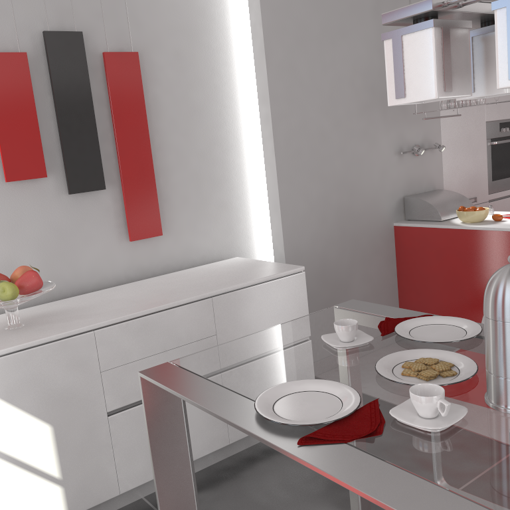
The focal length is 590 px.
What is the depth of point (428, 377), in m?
1.27
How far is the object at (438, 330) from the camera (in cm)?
153.9
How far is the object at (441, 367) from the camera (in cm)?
129.4
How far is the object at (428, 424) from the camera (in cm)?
110.1
